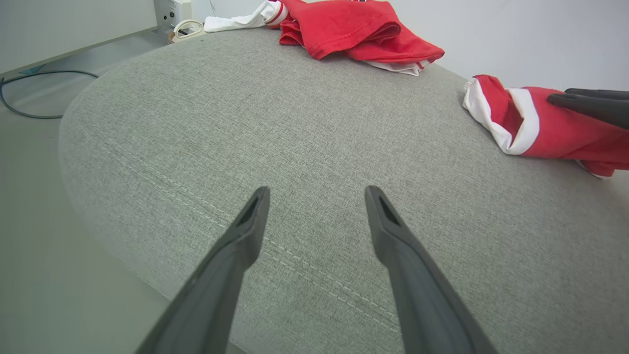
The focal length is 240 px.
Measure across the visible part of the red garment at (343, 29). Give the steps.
Physical size: about 16.5 cm
Opposite edges: (280, 27), (412, 33)
Apparent size = sqrt((412 - 280)^2 + (33 - 27)^2) = 132 px
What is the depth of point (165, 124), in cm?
18.8
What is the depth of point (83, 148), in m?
0.185
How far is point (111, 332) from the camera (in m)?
0.321
